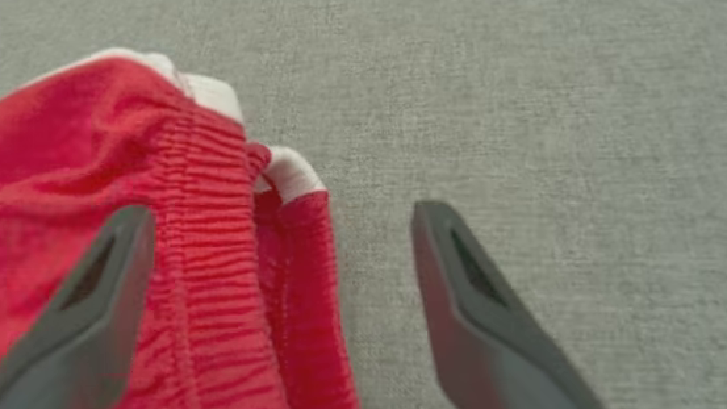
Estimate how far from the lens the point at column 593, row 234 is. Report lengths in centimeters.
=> Roughly 17.4 cm.
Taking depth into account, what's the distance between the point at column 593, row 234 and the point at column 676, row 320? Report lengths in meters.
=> Roughly 0.027 m.
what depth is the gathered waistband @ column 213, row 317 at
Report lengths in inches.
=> Roughly 4.5 in.
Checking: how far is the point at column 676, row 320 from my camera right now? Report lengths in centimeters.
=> Roughly 16.0 cm.
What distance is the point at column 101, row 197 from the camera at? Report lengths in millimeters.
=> Roughly 120 mm.
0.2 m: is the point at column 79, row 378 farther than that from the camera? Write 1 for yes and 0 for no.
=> 0
